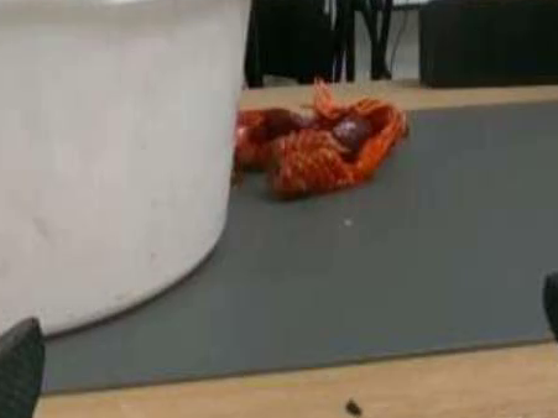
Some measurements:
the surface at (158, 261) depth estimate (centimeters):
22.1
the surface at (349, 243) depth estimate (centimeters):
27.3
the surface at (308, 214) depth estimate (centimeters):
31.1
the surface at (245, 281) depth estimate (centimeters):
24.0
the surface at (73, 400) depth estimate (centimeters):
17.2
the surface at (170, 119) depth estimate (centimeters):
20.5
